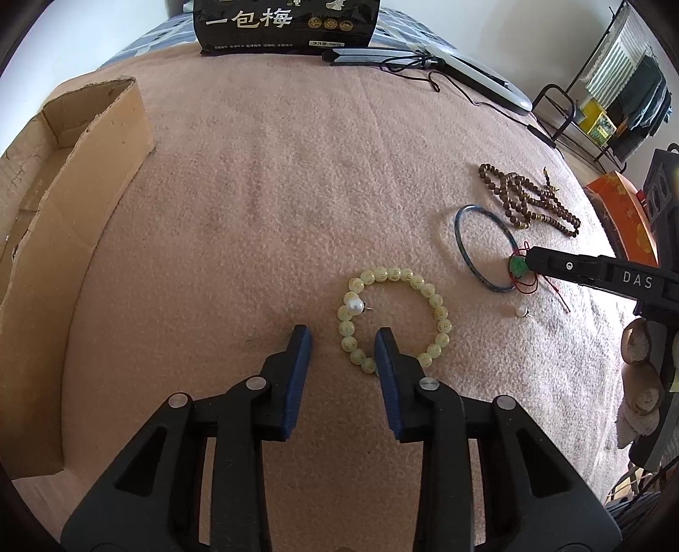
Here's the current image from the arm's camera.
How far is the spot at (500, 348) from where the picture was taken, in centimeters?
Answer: About 13.7 cm from the camera.
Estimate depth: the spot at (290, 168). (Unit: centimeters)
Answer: It's 16.3 cm away.
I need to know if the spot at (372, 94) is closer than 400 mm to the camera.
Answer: yes
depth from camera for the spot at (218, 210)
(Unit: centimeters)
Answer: The camera is 14.0 cm from the spot at (218, 210).
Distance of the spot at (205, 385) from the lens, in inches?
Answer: 3.9 in or so.
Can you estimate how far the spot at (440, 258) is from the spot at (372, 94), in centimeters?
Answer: My estimate is 19.7 cm.
